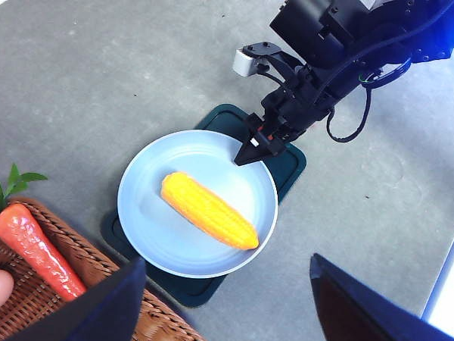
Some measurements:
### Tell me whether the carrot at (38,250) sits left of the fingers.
yes

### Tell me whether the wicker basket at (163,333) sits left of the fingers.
yes

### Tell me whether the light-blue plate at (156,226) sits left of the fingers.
yes

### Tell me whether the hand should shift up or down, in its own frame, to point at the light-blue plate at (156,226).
down

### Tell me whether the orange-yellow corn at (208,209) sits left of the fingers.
yes

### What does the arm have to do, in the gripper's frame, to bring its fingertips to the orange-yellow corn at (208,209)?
2.6cm to the left, 10.3cm down and 26.6cm forward

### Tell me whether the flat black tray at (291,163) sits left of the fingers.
no

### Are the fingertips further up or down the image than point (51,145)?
down

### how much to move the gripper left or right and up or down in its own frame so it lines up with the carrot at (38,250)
19.8cm to the left and 12.0cm down

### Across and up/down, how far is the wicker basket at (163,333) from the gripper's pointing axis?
6.9cm to the left and 20.0cm down

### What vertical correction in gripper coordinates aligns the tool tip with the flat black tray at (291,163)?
7.8cm down

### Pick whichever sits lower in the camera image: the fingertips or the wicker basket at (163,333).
the wicker basket at (163,333)

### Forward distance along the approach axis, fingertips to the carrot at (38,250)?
20.5cm

